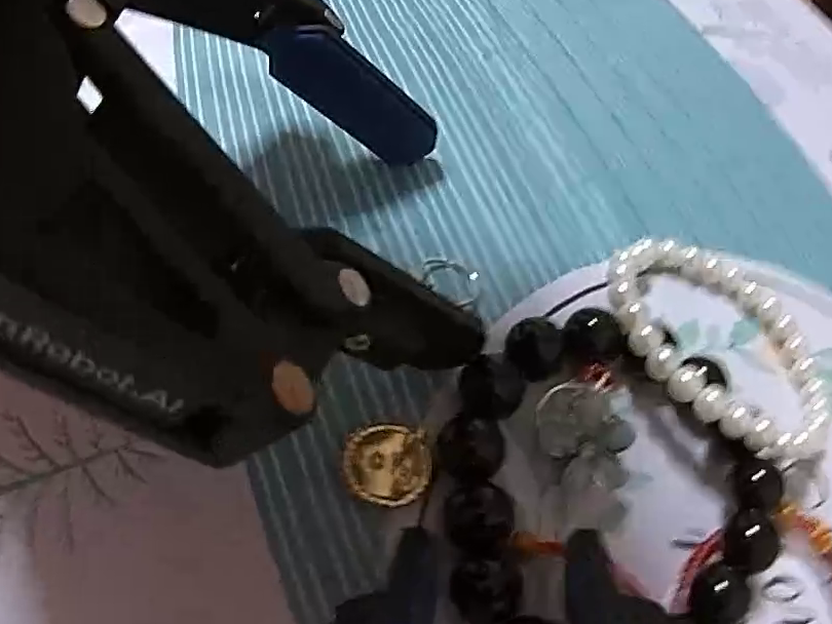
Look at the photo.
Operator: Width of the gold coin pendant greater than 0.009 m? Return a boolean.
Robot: true
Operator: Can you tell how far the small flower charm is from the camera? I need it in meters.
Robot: 0.147 m
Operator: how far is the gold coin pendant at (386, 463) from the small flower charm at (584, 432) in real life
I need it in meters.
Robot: 0.047 m
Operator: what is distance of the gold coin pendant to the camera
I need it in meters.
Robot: 0.137 m
